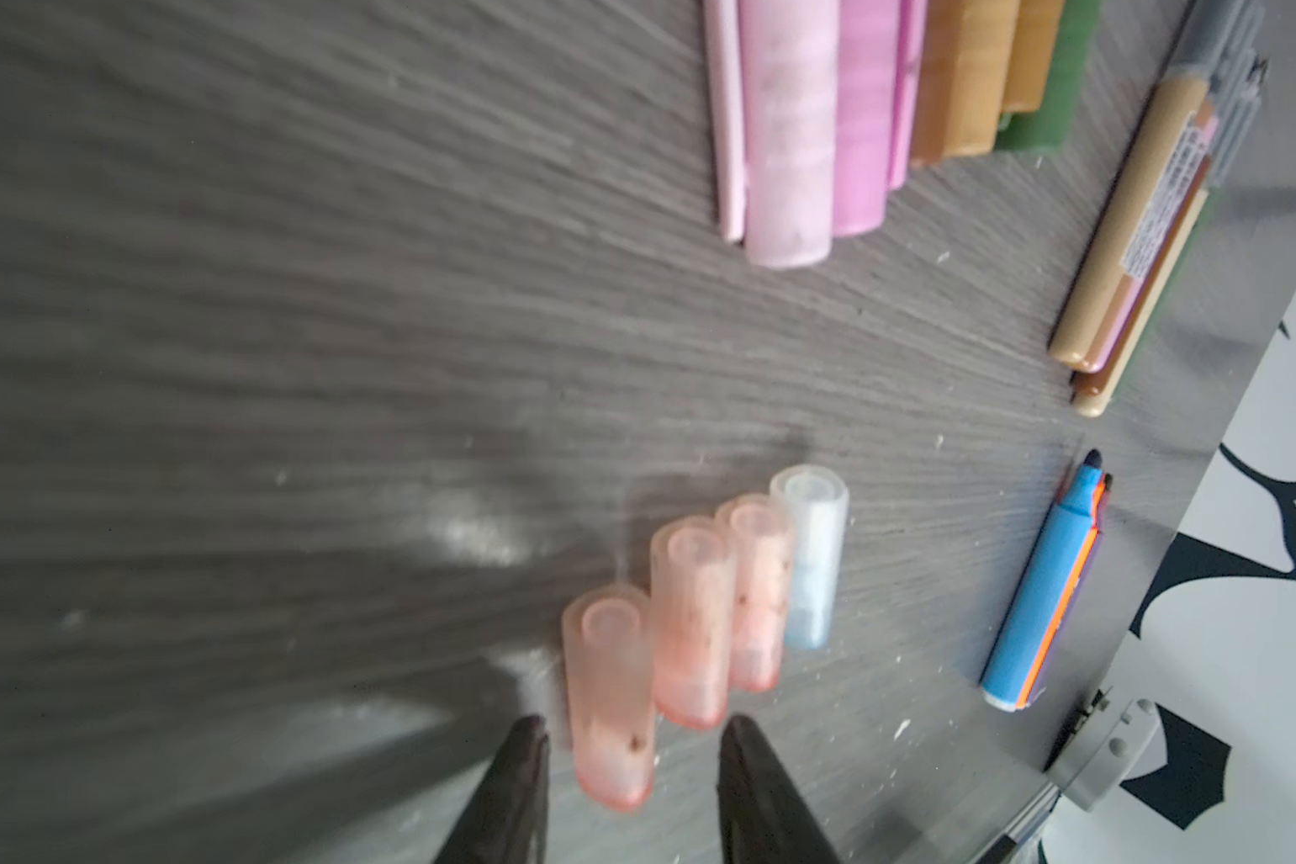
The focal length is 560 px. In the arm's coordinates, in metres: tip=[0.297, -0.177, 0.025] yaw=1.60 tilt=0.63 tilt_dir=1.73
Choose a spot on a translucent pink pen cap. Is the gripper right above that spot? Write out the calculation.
Translucent pink pen cap: at (606, 616)
Spot straight below the gripper: (617, 746)
Gap right in the image ~ 0.004 m
Gap up in the image ~ 0.019 m
Image right, in the arm's axes = (cos(yaw), sin(yaw)) = (cos(1.60), sin(1.60)) = (-0.029, 1.000)
Image up, in the arm's axes = (-sin(yaw), cos(yaw)) = (-1.000, -0.029)
Move = gap right * image right + gap up * image up = 0.004 * (-0.029, 1.000) + 0.019 * (-1.000, -0.029) = (-0.019, 0.003) m
Goal = tip + move = (0.297, -0.177) + (-0.019, 0.003) = (0.278, -0.174) m
Length of the move = sqrt((-0.019)**2 + 0.003**2) = 0.019 m
Lined up (within 0.02 m)? 0.019 < 0.02, so yes
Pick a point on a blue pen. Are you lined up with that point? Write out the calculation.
Blue pen: at (1066, 539)
Spot straight below the gripper: (617, 746)
Gap right in the image ~ 0.244 m
Gap up in the image ~ -0.053 m, ignoring height (the point only appears above the landing spot because of the viewpoint)
Image right, in the arm's axes = (cos(yaw), sin(yaw)) = (cos(1.60), sin(1.60)) = (-0.029, 1.000)
Image up, in the arm's axes = (-sin(yaw), cos(yaw)) = (-1.000, -0.029)
Move = gap right * image right + gap up * image up = 0.244 * (-0.029, 1.000) + (-0.053) * (-1.000, -0.029) = (0.046, 0.246) m
Goal = tip + move = (0.297, -0.177) + (0.046, 0.246) = (0.343, 0.069) m
Length of the move = sqrt(0.046**2 + 0.246**2) = 0.250 m
Lined up (within 0.02 m)? 0.250 >= 0.02, so no
